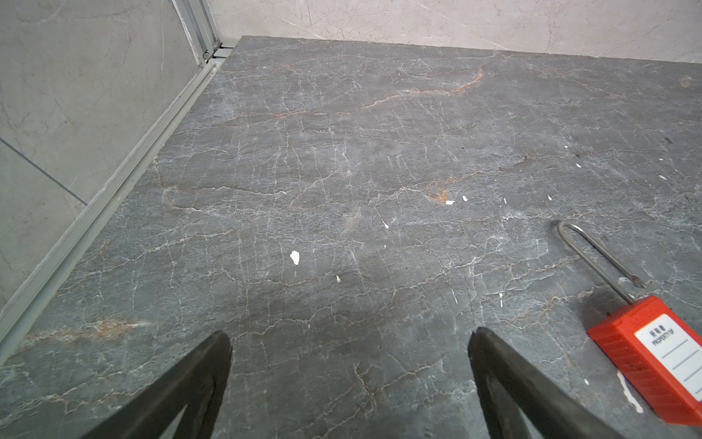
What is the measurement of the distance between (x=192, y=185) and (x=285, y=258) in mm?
108

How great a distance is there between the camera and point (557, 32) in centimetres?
34.9

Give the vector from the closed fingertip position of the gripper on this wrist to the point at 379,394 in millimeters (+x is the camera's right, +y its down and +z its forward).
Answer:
(16, 42, 37)

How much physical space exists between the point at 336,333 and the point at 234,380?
0.059 meters

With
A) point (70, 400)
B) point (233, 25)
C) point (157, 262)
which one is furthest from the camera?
point (233, 25)

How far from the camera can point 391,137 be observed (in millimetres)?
247

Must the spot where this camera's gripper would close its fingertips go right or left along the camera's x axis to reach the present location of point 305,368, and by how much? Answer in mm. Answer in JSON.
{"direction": "left", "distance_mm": 24}

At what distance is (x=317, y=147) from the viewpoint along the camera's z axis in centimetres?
23.6

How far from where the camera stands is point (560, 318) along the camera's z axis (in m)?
0.154

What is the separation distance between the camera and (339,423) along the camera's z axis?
0.408 feet

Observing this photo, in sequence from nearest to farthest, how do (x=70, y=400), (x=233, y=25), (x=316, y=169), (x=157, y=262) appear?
(x=70, y=400) → (x=157, y=262) → (x=316, y=169) → (x=233, y=25)

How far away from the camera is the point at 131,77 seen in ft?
0.946

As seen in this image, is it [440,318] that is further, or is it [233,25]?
[233,25]

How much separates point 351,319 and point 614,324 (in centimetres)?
14.5

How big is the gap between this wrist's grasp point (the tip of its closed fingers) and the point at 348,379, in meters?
0.055

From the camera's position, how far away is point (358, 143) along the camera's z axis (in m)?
0.240

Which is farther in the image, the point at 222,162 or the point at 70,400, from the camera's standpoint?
the point at 222,162

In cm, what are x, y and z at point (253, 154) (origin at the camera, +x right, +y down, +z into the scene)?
(-9.0, -4.6, 22.9)

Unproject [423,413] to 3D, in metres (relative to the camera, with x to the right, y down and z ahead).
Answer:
(0.038, 0.099, 0.127)

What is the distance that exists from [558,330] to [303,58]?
1.202ft

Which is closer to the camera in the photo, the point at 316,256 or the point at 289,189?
the point at 316,256

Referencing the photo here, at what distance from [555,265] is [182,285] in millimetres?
256

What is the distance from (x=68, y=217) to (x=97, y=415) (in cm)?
20.3

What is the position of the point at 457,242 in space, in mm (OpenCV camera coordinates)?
(80, 24, 183)

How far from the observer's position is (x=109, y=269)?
6.55 inches

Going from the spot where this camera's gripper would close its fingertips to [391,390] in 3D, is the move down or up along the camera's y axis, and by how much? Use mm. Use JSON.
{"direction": "down", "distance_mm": 41}

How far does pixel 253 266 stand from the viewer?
0.557ft
